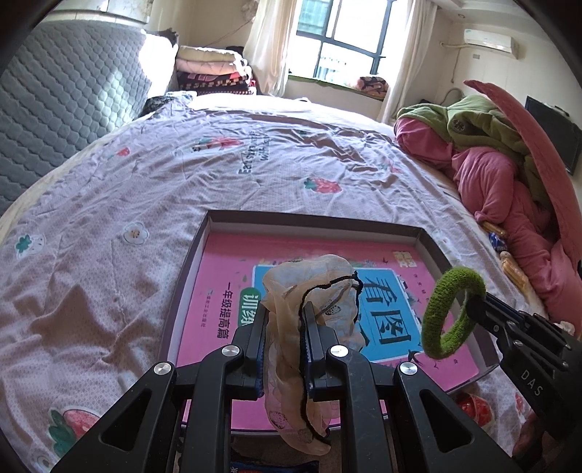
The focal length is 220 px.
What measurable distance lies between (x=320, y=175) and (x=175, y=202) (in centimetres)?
27.7

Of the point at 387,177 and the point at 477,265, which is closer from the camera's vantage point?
the point at 477,265

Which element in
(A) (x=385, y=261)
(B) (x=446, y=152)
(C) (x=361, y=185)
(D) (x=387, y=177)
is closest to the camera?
(A) (x=385, y=261)

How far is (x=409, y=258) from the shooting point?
0.908 ft

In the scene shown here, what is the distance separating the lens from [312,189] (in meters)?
0.381

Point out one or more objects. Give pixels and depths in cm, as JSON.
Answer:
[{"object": "shallow dark tray", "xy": [316, 220], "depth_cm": 27.4}, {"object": "pink book cover", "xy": [232, 276], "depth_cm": 22.1}, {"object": "lilac bedsheet", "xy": [108, 218], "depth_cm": 23.2}, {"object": "sheer beige scrunchie", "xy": [309, 291], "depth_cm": 10.4}]

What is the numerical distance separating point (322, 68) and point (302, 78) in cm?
83.9

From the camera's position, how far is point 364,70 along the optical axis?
247.4cm

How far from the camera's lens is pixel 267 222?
26.8 cm

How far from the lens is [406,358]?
16.9 centimetres

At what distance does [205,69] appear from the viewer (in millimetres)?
1184

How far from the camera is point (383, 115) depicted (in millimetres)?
2265

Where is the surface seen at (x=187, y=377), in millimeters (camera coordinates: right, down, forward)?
(-35, 45, 64)

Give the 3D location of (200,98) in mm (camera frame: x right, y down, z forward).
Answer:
(-539, -940, 1084)

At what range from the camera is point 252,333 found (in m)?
0.089

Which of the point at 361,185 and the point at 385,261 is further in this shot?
the point at 361,185

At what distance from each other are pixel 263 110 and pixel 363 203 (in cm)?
73.3

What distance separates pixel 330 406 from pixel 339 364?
0.043 meters
